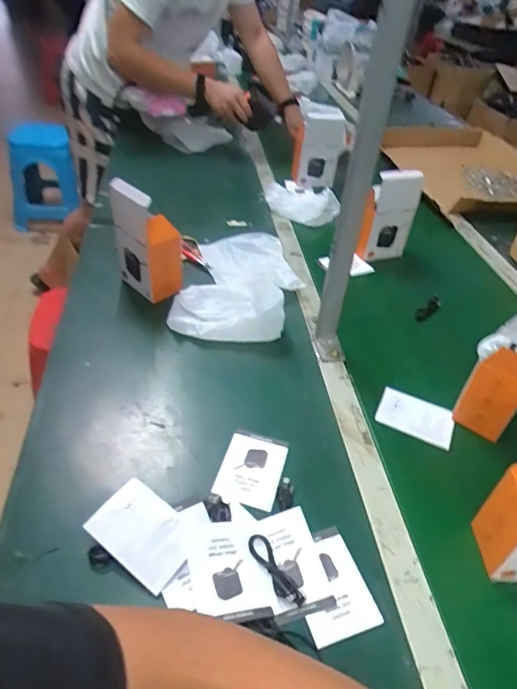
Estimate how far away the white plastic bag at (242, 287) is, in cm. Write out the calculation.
Edges: (182, 289), (298, 289)
Physical size: about 20.3 cm
Apparent size = 298 - 182 = 116 px
Focal length: about 470 px
Distance from the camera = focal length * physical size / apparent size = 470 * 20.3 / 116 = 82.2 cm
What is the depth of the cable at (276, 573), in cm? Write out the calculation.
Edges: (252, 535), (298, 606)
Physical size: about 8.4 cm
Apparent size = sqrt((298 - 252)^2 + (606 - 535)^2) = 85 px
Distance from the camera = focal length * physical size / apparent size = 470 * 8.4 / 85 = 46.4 cm
